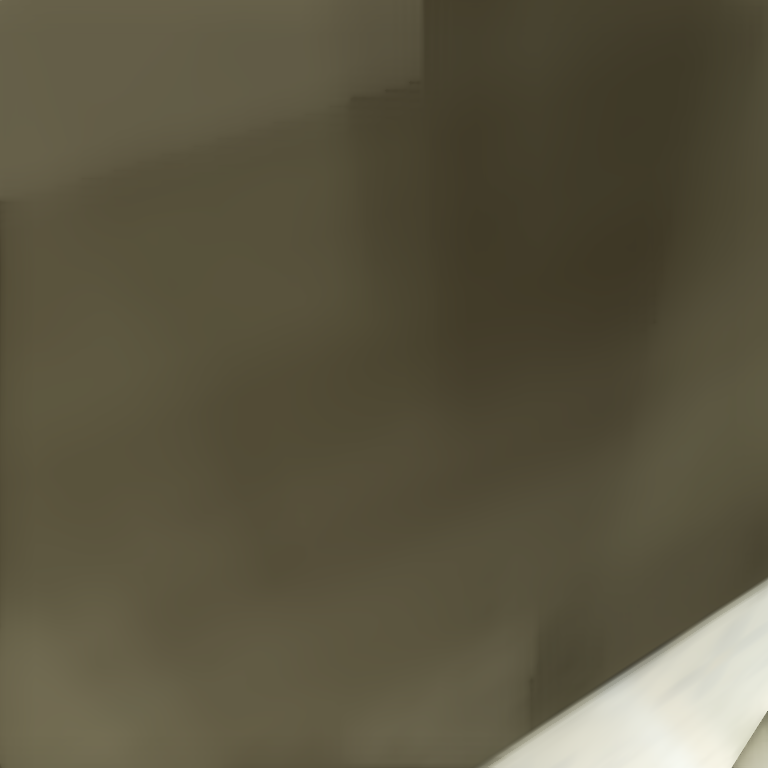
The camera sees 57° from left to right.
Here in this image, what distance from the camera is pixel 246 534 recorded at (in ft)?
0.483

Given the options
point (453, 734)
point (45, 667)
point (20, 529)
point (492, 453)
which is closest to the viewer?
point (20, 529)

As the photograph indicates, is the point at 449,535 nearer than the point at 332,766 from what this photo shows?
Yes

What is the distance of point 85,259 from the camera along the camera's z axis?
98 millimetres

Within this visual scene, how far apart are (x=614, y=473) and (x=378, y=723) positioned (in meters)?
0.111

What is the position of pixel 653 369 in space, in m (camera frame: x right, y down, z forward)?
(0.072, -0.004, 0.189)

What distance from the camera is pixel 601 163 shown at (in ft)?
0.446

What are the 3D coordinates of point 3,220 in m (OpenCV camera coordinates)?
(-0.048, -0.021, 0.090)

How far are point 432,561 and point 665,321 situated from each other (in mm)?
86

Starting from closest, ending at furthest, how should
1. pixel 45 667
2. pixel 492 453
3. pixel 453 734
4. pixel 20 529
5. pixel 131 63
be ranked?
1. pixel 131 63
2. pixel 20 529
3. pixel 45 667
4. pixel 492 453
5. pixel 453 734

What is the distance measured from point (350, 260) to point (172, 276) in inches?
1.18

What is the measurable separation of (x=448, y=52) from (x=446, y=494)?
0.103m

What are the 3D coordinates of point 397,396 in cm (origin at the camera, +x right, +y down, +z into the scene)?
(0.3, 0.3, 14.6)

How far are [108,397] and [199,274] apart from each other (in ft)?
0.082

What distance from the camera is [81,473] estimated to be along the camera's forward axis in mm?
119

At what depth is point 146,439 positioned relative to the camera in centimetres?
12.1

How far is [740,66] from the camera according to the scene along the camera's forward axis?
0.457 ft

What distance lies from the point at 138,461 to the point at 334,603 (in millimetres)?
76

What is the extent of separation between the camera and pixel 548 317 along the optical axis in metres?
0.155

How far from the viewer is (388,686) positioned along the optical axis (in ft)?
0.721

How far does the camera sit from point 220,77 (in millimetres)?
93

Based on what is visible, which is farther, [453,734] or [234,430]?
[453,734]

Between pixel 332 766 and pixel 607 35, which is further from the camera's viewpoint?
pixel 332 766
